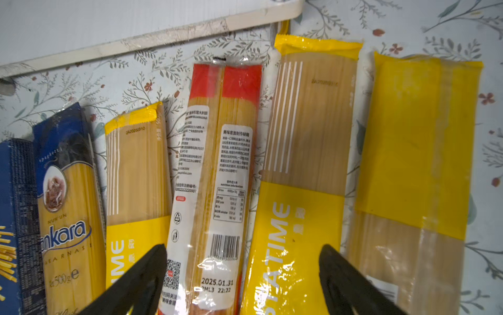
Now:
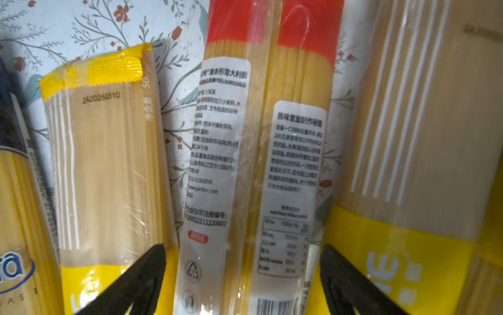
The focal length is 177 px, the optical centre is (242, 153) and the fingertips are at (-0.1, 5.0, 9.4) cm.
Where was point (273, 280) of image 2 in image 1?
[222, 223]
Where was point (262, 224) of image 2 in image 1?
[216, 191]
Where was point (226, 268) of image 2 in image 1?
[195, 216]
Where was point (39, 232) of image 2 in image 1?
[95, 210]
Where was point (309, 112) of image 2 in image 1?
[240, 129]
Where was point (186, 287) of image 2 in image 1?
[174, 227]
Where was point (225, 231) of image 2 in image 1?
[195, 195]
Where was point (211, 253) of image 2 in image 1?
[186, 207]
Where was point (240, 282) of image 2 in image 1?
[203, 224]
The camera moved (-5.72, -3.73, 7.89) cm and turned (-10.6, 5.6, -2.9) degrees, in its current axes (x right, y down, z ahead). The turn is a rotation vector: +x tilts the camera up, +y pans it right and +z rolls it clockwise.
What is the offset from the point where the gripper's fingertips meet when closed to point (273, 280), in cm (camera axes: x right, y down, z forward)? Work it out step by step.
In image 1: (222, 223)
Lens distortion: small
Corrected for the turn = (222, 223) rotated by (10.6, -5.6, 2.9) degrees = (203, 187)
Disparity in y = 187 − 280 = -93 px
Pixels from centre = 187 − 153 = 34 px
Depth = (focal length × move down − pixels from centre × move ahead) ÷ disparity = (177 × (-3.73) − 34 × 7.89) ÷ (-93) = (-660.21 − 268.26) ÷ (-93) = -928.47 ÷ (-93) = 10.0 cm
Right of the camera ≈ 1.8 cm
Down from the camera ≈ 6.7 cm
Offset = (right, down, depth) − fingertips = (1.8, 6.7, 10.0) − (-0.1, 5.0, 9.4) = (1.9, 1.7, 0.6) cm
Between the fingers? maybe
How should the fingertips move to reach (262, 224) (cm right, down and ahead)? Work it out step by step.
In image 1: (216, 191)
Lens distortion: small
Corrected for the turn = (216, 191) rotated by (10.6, -5.6, 2.9) degrees = (198, 156)
Disparity in y = 156 − 224 = -68 px
Pixels from centre = 156 − 153 = 3 px
Depth = (focal length × move down − pixels from centre × move ahead) ÷ disparity = (177 × (-3.73) − 3 × 7.89) ÷ (-68) = (-660.21 − 23.67) ÷ (-68) = -683.88 ÷ (-68) = 10.1 cm
Right of the camera ≈ 1.1 cm
Down from the camera ≈ 3.8 cm
Offset = (right, down, depth) − fingertips = (1.1, 3.8, 10.1) − (-0.1, 5.0, 9.4) = (1.2, -1.2, 0.7) cm
Between the fingers? maybe
